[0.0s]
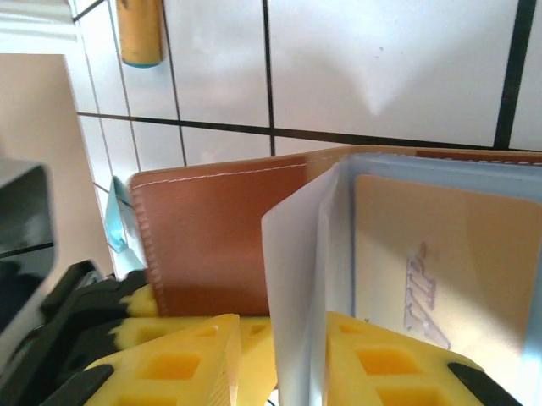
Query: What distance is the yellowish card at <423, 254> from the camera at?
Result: 11.5 centimetres
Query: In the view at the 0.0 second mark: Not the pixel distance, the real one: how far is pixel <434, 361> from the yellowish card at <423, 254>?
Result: 5.7 centimetres
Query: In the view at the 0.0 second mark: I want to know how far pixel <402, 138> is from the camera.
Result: 11.7 centimetres
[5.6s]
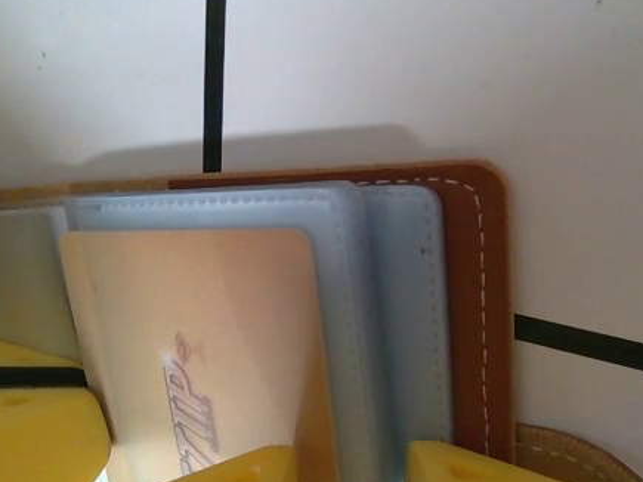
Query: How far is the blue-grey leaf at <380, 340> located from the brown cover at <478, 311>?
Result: 1.6 centimetres
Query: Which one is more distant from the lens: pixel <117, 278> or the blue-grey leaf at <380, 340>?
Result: Pixel <117, 278>
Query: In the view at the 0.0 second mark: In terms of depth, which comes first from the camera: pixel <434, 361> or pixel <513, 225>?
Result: Pixel <434, 361>
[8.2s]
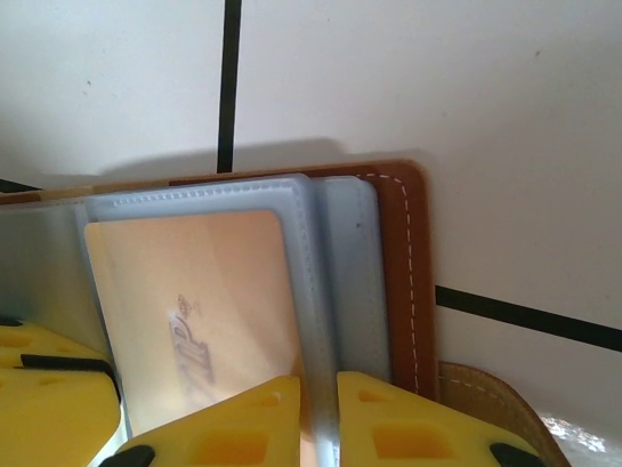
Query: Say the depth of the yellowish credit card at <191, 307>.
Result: 10.1 centimetres
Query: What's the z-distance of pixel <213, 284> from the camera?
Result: 9.6 centimetres
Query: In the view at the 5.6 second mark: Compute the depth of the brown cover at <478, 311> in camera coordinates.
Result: 8.7 centimetres
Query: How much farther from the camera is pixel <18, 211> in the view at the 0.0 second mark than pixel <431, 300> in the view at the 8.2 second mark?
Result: 2.1 centimetres
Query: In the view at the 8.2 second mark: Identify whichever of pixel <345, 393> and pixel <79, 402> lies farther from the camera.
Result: Pixel <79, 402>
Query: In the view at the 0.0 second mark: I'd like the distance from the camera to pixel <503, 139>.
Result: 9.4 centimetres
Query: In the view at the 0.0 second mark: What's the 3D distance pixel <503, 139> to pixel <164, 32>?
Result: 20.9 centimetres
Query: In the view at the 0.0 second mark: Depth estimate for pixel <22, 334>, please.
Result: 12.9 centimetres
